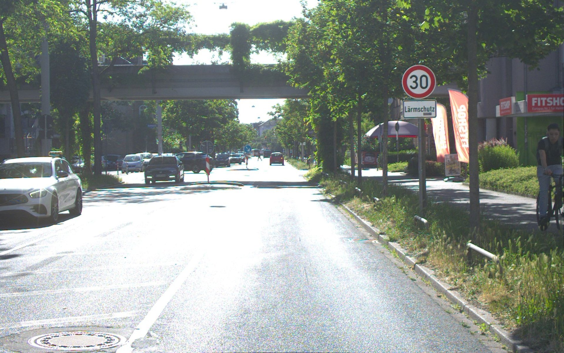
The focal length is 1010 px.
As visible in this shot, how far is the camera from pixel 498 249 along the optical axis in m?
12.2

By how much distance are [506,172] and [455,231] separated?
18.2 metres

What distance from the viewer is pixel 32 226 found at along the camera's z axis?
2173 centimetres

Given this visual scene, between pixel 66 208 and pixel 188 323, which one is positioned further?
pixel 66 208

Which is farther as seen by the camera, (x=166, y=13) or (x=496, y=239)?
(x=166, y=13)

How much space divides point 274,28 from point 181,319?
4692cm

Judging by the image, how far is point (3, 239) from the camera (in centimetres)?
1836

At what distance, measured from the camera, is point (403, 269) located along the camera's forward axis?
1408cm

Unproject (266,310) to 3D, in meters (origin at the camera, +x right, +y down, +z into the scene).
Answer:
(-0.14, 1.36, 10.03)

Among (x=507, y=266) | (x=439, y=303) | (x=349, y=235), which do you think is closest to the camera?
(x=439, y=303)

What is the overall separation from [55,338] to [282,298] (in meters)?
3.29

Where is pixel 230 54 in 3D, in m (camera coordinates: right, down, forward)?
(-2.98, -7.02, 60.01)

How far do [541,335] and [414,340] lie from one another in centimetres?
108

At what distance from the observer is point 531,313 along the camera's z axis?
8542 millimetres

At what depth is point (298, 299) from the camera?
35.7ft

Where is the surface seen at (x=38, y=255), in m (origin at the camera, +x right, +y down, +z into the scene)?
(-3.62, 1.22, 15.03)

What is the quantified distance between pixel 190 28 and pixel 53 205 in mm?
27606

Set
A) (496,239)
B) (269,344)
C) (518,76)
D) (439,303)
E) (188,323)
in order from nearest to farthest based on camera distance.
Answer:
1. (269,344)
2. (188,323)
3. (439,303)
4. (496,239)
5. (518,76)

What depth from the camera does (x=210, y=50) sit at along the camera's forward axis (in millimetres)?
60126

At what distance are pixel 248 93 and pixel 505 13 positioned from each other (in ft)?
136

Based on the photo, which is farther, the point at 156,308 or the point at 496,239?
the point at 496,239

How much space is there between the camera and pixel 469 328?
9.23 meters

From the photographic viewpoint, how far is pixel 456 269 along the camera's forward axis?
12.5m
